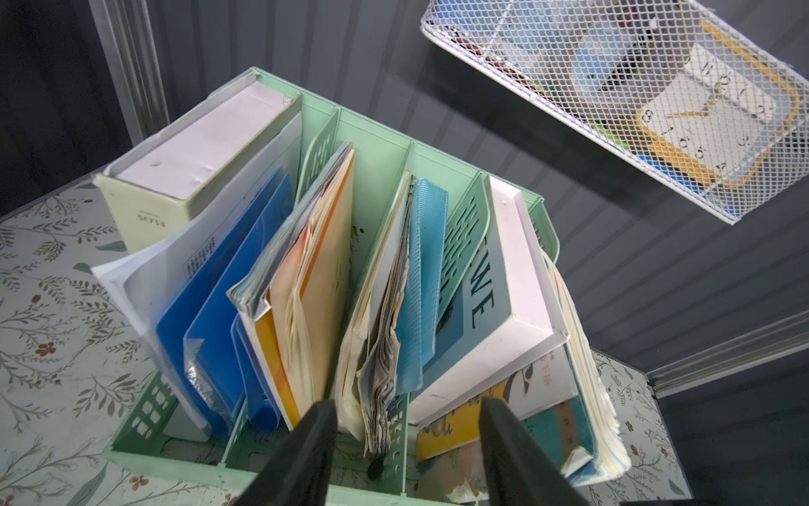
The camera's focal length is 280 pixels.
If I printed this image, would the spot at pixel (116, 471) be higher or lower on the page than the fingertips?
lower
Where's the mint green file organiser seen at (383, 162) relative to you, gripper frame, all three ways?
2.2 cm to the left, 3.0 cm up and 25.7 cm forward
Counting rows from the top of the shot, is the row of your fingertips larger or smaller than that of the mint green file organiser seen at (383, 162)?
larger
